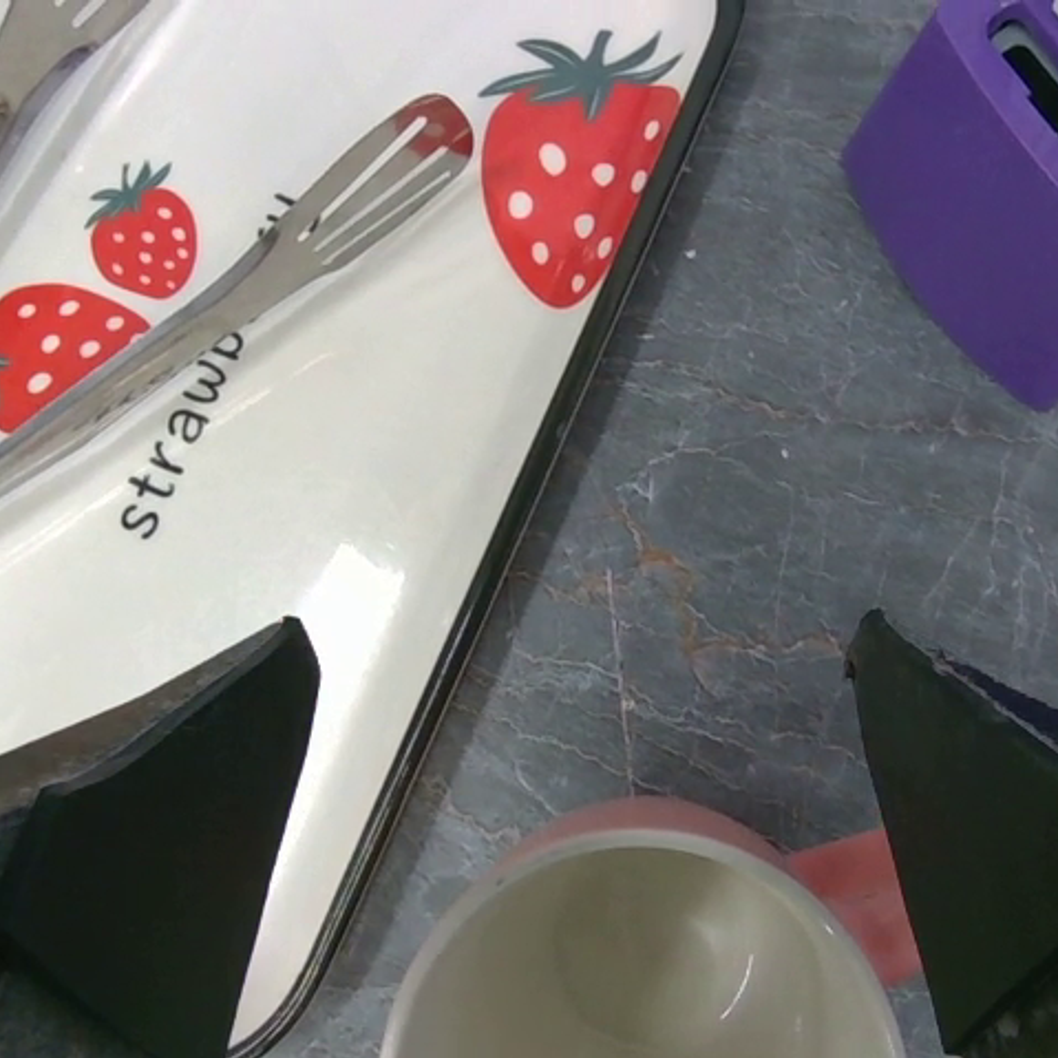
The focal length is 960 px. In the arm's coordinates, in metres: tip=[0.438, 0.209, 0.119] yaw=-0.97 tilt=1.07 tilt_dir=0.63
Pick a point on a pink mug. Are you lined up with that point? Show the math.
Pink mug: pixel (646, 939)
Going straight down, the gripper lands at: (608, 667)
Gap right in the image ≈ 0.009 m
Gap up in the image ≈ -0.068 m
Image right, in the arm's axes = (cos(yaw), sin(yaw)) = (cos(-0.97), sin(-0.97)) = (0.565, -0.825)
Image up, in the arm's axes = (-sin(yaw), cos(yaw)) = (0.825, 0.565)
Move = gap right × image right + gap up × image up = 0.009 × (0.565, -0.825) + (-0.068) × (0.825, 0.565) = (-0.051, -0.046) m
New position = tip + move = (0.438, 0.209) + (-0.051, -0.046) = (0.387, 0.163) m
Length of the move = √((-0.051)² + (-0.046)²) = 0.069 m
Lined up (within 0.02 m)? 0.069 ≥ 0.02, so no
